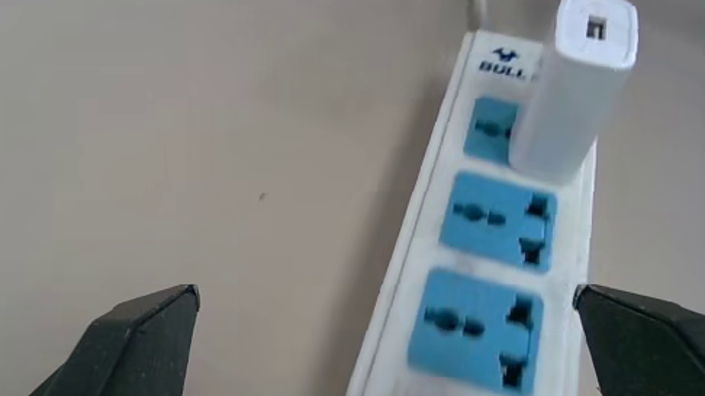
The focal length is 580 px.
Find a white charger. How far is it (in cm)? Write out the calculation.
Position in the image: (589, 50)
Edges: (537, 73), (614, 101)
Apparent size = √((614 − 537)² + (101 − 73)²) = 82 px
Physical size ≈ 2.3 cm
Distance = focal length × physical size ÷ apparent size = 580 × 2.3 ÷ 82 = 16.3 cm
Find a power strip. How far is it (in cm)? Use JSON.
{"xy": [464, 388], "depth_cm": 15.8}
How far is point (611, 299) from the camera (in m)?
0.095
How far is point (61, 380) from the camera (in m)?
0.067
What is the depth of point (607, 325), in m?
0.096
